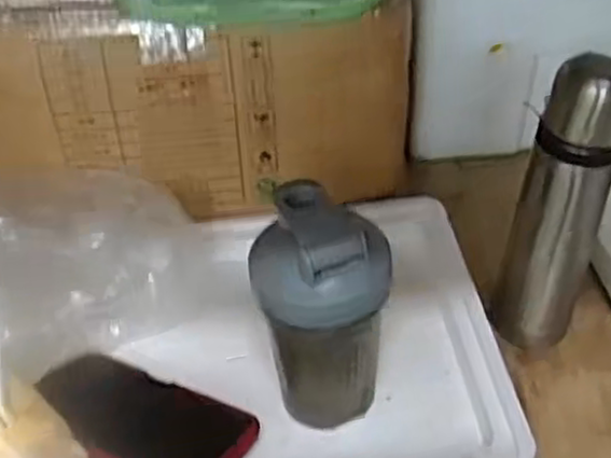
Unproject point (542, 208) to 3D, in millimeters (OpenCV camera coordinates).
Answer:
(185, -16, 587)

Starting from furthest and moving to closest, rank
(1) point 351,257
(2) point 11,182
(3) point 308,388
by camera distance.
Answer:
(2) point 11,182
(3) point 308,388
(1) point 351,257

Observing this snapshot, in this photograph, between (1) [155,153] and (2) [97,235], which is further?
(1) [155,153]

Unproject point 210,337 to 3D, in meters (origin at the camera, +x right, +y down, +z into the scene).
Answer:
(-0.070, 0.084, 0.624)

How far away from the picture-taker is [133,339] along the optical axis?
61.3 centimetres

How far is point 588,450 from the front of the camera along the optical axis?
571 mm

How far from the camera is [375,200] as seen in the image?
0.773 metres

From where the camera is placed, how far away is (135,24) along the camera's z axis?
618mm

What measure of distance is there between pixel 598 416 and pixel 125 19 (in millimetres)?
480

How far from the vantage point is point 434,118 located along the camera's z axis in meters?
0.827

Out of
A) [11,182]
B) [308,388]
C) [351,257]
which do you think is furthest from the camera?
[11,182]

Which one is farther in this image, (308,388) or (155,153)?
(155,153)

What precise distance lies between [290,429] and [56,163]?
288mm

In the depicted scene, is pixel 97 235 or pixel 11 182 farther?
pixel 11 182

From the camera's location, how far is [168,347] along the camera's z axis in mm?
615

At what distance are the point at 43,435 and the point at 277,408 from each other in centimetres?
15.8

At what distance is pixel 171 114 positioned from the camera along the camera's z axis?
650 mm

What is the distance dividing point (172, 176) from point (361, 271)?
0.261m

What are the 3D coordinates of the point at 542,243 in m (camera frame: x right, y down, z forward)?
(0.190, 0.011, 0.606)

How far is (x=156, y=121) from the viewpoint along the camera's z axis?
2.136 ft

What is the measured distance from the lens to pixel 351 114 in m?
0.682

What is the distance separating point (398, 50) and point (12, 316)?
37.6cm

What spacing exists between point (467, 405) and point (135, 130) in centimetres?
34.1
